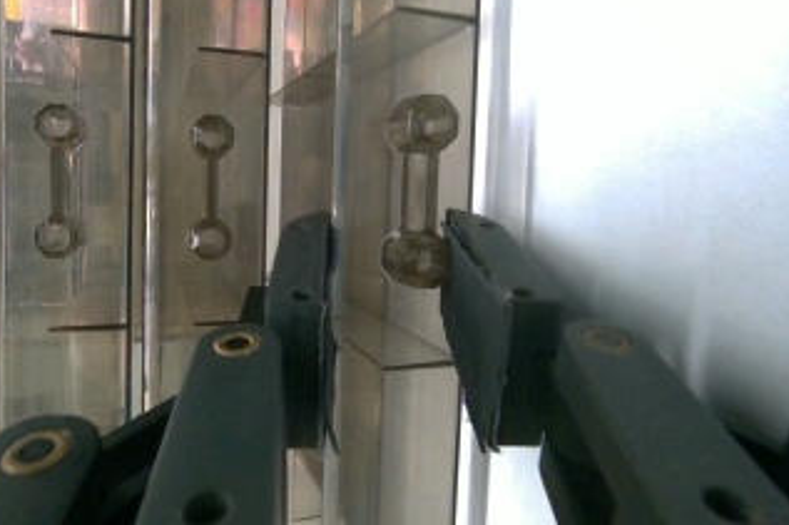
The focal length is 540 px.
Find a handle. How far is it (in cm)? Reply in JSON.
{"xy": [421, 133], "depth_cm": 8.9}
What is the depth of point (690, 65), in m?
0.073
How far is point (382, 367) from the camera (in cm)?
9.6
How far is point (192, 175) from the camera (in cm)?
13.7
